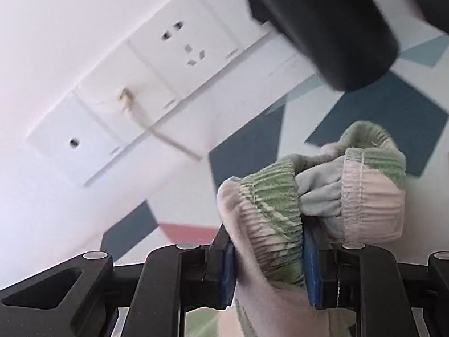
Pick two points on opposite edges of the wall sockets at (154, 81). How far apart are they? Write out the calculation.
True size ≈ 9.0 cm
Edge pixels: (121, 43), (176, 107)
Size in the image = √((176 - 121)² + (107 - 43)²) = 84 px
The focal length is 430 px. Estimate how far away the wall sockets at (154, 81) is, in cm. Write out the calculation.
Depth = focal length × true size / size in the image = 430 × 9.0 / 84 = 46.1 cm
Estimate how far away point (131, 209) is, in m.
0.501
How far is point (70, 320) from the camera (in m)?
0.062
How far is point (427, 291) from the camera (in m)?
0.081
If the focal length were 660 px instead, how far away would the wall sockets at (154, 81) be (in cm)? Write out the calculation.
Depth = focal length × true size / size in the image = 660 × 9.0 / 84 = 70.7 cm
